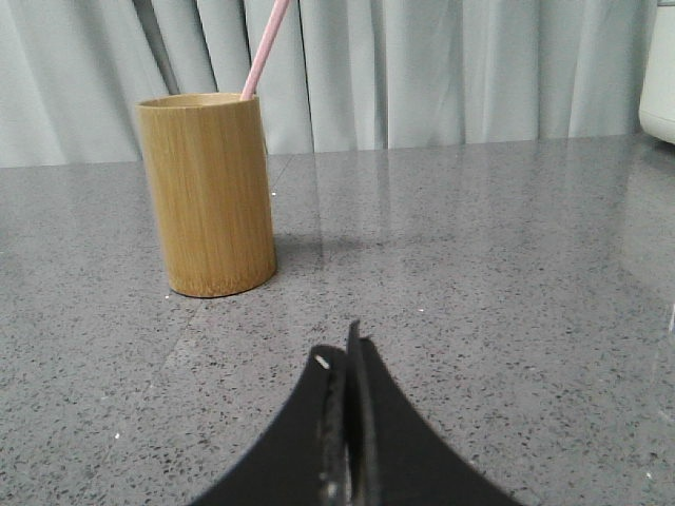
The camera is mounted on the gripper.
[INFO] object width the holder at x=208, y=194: 0.077 m
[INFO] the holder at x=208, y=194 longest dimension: 0.151 m
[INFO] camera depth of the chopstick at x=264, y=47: 0.335 m
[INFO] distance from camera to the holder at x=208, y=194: 0.336 m
